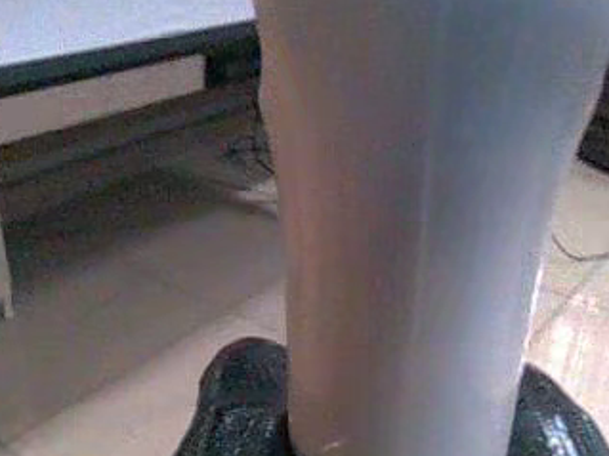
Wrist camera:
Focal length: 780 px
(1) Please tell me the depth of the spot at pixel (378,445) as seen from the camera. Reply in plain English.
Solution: The camera's distance to the spot at pixel (378,445) comes out to 6.1 centimetres.
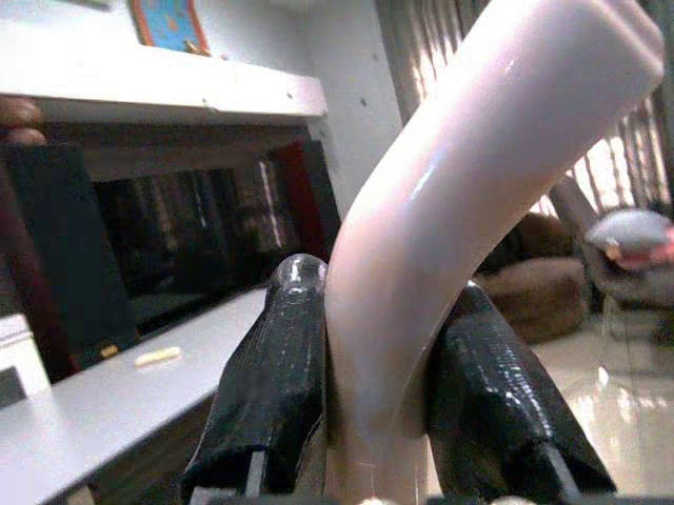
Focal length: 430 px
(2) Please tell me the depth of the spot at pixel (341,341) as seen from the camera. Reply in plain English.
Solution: The camera's distance to the spot at pixel (341,341) comes out to 7.0 centimetres.
